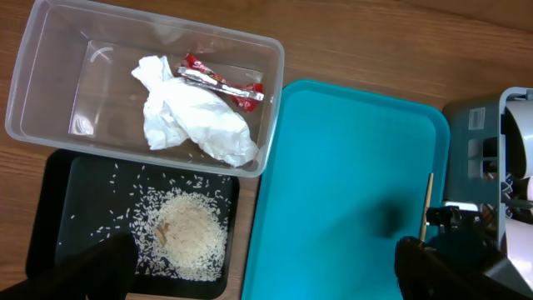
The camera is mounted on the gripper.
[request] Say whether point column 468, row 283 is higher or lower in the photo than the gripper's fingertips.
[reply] In the photo, point column 468, row 283 appears lower than the gripper's fingertips.
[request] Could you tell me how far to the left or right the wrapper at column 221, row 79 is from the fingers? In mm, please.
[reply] The lateral move that lines the hand up with the wrapper at column 221, row 79 is 71 millimeters to the left.
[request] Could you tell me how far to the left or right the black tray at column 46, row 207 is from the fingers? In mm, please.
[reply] The lateral move that lines the hand up with the black tray at column 46, row 207 is 313 millimeters to the left.
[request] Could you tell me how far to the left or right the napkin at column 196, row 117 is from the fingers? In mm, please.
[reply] The lateral move that lines the hand up with the napkin at column 196, row 117 is 108 millimeters to the left.
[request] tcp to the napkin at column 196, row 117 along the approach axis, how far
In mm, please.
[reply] The forward offset of the napkin at column 196, row 117 from the gripper's fingertips along the tool axis is 314 millimeters.
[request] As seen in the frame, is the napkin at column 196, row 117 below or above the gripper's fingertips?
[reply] The napkin at column 196, row 117 appears above the gripper's fingertips in the frame.
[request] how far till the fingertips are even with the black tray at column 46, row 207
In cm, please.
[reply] The forward distance from the fingertips along the gripper's axis to the black tray at column 46, row 207 is 23.2 centimeters.
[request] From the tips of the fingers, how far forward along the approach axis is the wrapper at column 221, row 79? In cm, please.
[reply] Along the tool axis, the wrapper at column 221, row 79 sits beyond the tool tip by 34.9 centimeters.
